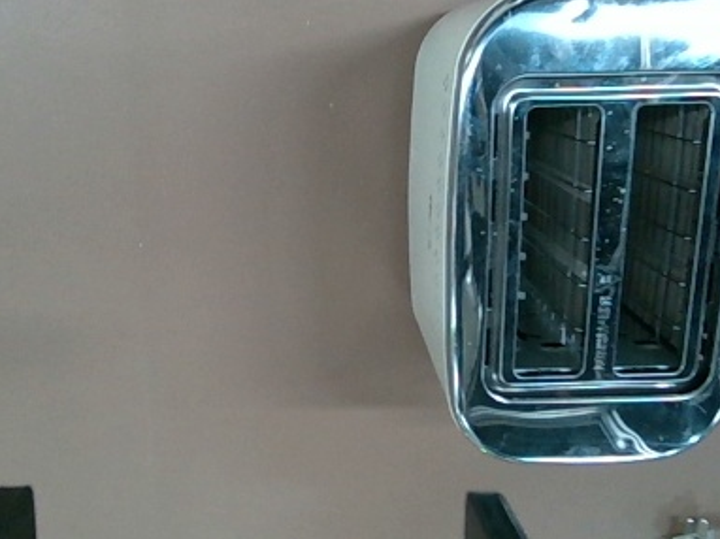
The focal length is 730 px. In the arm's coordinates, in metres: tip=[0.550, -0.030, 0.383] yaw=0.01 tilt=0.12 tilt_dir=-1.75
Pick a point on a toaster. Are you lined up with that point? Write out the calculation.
Toaster: at (600, 200)
Spot straight below the gripper: (296, 203)
Error right in the image ~ 0.152 m
Error up in the image ~ 0.032 m
Image right, in the arm's axes = (cos(yaw), sin(yaw)) = (cos(0.01), sin(0.01)) = (1.000, 0.010)
Image up, in the arm's axes = (-sin(yaw), cos(yaw)) = (-0.010, 1.000)
Move = error right * image right + error up * image up = 0.152 * (1.000, 0.010) + 0.032 * (-0.010, 1.000) = (0.152, 0.034) m
Target = tip + move = (0.550, -0.030) + (0.152, 0.034) = (0.702, 0.004) m
Length of the move = sqrt(0.152**2 + 0.034**2) = 0.156 m
Lined up (within 0.02 m)? 0.156 >= 0.02, so no
